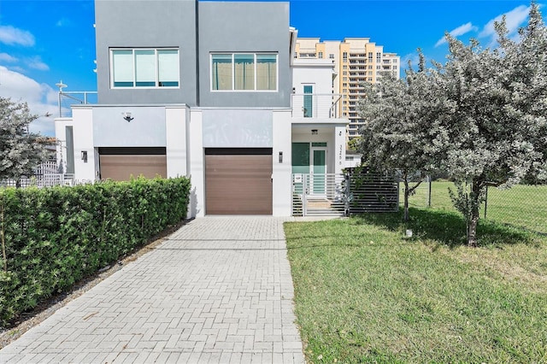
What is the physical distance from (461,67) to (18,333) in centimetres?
839

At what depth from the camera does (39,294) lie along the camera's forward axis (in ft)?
11.8

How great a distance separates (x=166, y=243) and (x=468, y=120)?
25.8 ft

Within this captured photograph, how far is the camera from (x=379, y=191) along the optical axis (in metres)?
10.7

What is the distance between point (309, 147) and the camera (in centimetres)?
1407

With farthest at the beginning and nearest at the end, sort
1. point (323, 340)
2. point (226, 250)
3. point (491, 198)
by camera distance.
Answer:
point (491, 198) → point (226, 250) → point (323, 340)

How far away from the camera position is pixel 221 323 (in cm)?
343

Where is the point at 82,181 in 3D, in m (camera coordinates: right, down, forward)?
(-7.70, -0.02, 10.53)

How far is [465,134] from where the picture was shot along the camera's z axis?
5.39m

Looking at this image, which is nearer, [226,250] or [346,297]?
[346,297]

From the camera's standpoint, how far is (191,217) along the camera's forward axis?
1089cm

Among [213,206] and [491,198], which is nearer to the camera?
[213,206]

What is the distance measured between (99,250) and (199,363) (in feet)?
11.7

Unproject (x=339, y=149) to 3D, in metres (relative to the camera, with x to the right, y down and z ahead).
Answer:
(3.07, -1.52, 12.09)

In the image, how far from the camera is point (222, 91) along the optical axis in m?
11.5

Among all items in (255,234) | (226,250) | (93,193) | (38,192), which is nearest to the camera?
(38,192)

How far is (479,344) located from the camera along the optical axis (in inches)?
114

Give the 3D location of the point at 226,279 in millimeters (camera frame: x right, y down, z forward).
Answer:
(-881, 1818, 4852)

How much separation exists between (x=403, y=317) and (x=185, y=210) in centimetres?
861

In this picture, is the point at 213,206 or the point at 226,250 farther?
the point at 213,206

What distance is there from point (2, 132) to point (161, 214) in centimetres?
913

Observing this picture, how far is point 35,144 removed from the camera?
11.7 meters

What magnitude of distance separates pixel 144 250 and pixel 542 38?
9643mm
